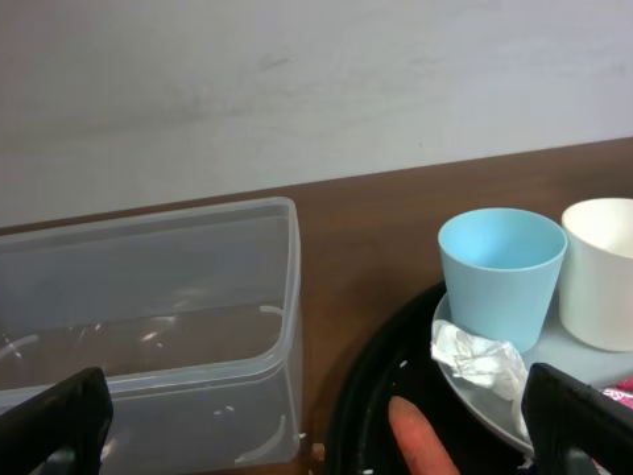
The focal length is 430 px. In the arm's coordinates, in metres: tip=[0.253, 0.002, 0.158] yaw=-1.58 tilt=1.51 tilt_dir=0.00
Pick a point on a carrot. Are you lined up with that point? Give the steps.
Carrot: at (422, 450)
Spot straight below the gripper: below the picture
Error right in the picture ≈ 0.037 m
Error up in the picture ≈ 0.077 m
Picture right, in the arm's axes = (cos(yaw), sin(yaw)) = (cos(-1.58), sin(-1.58)) = (-0.009, -1.000)
Picture up, in the arm's axes = (-sin(yaw), cos(yaw)) = (1.000, -0.009)
Move = error right · picture right + error up · picture up = 0.037 · (-0.009, -1.000) + 0.077 · (1.000, -0.009) = (0.077, -0.038) m
Goal = tip + move = (0.253, 0.002) + (0.077, -0.038) = (0.330, -0.036) m
Distance to move = √(0.077² + (-0.038)²) = 0.086 m
Lined up (within 0.02 m)? 0.086 ≥ 0.02, so no
